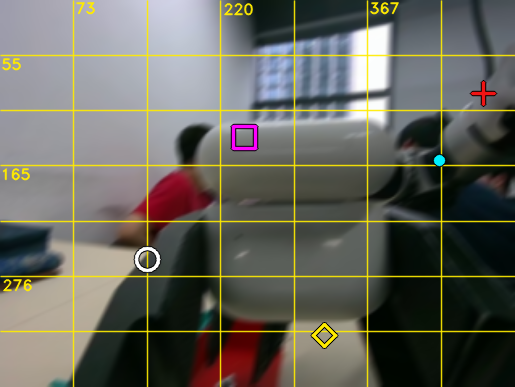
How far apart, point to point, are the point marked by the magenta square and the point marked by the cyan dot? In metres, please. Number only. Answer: 0.316
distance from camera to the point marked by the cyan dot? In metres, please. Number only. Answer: 0.327
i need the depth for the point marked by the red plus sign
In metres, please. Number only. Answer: 0.271
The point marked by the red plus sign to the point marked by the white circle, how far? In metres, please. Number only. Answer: 0.317
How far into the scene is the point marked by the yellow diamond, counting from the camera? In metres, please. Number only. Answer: 0.397
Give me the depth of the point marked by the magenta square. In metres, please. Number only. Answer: 0.079
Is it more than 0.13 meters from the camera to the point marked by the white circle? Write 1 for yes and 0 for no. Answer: 0
